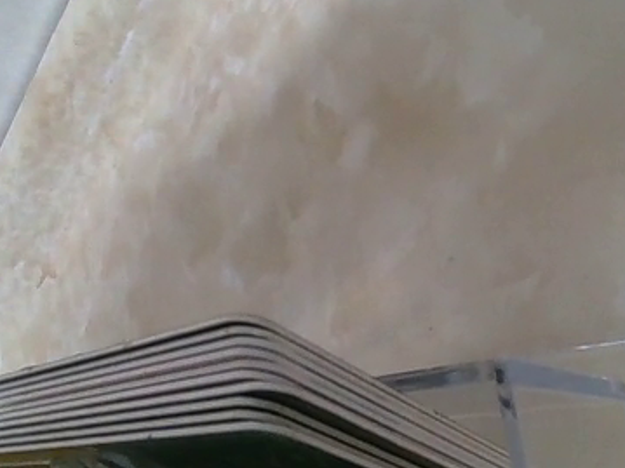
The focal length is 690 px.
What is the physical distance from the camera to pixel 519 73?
0.572 feet

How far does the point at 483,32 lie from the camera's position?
0.18 metres

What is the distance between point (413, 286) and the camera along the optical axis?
0.20 metres

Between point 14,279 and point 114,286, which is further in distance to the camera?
point 14,279

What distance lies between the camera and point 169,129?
1.008 ft

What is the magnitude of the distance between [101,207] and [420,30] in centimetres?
21.0

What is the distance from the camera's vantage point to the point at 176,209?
0.986ft

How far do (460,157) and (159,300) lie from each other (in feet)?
0.55

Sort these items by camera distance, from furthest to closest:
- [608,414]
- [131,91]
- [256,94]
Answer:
[131,91] → [256,94] → [608,414]

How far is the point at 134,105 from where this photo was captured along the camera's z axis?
333 millimetres

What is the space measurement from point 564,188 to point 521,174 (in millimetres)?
13

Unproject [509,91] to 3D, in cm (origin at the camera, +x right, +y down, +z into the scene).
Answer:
(5.1, -3.7, 17.6)

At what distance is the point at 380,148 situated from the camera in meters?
0.21

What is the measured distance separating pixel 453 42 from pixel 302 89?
0.07 m

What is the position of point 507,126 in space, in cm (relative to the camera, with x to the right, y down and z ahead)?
(5.1, -2.8, 17.6)

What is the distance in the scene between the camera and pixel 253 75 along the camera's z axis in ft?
0.86

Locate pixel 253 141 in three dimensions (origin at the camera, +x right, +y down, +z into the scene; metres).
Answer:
(-0.021, -0.034, 0.260)

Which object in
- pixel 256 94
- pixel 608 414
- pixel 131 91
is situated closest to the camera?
pixel 608 414

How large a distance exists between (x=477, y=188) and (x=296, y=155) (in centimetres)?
7.8

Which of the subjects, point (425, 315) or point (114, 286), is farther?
point (114, 286)

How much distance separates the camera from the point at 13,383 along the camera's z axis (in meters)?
0.10

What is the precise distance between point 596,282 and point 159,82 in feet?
0.74

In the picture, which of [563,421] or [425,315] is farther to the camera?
[425,315]
